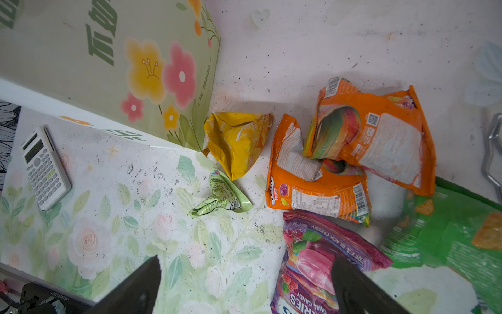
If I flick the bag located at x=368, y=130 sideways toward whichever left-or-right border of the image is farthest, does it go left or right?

Left

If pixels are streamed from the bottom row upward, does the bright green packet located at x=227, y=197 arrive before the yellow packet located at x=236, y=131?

Yes

